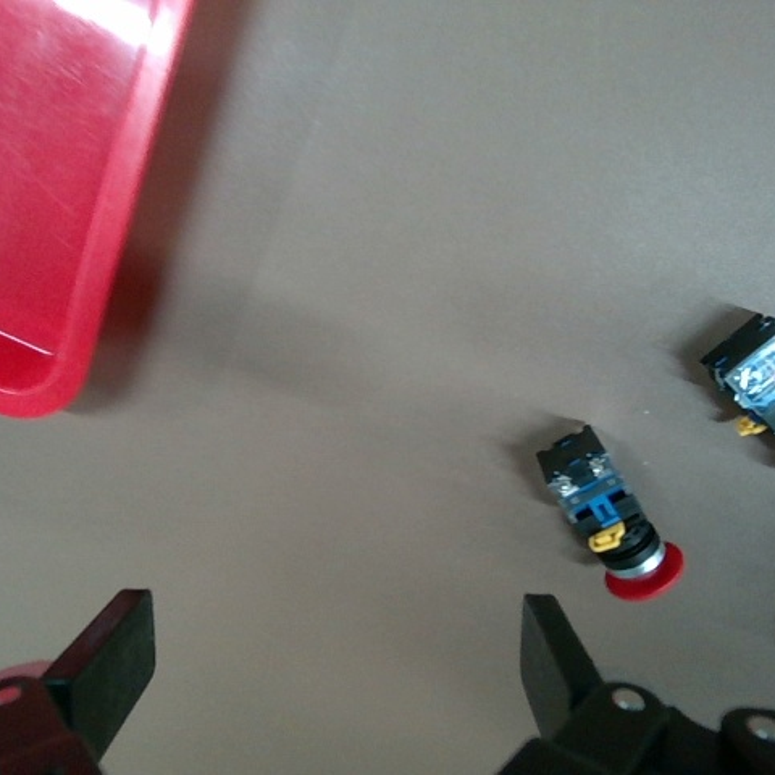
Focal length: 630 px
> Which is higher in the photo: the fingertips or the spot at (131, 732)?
The fingertips.
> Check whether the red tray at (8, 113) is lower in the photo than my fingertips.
No.
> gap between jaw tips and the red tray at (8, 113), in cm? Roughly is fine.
27 cm.
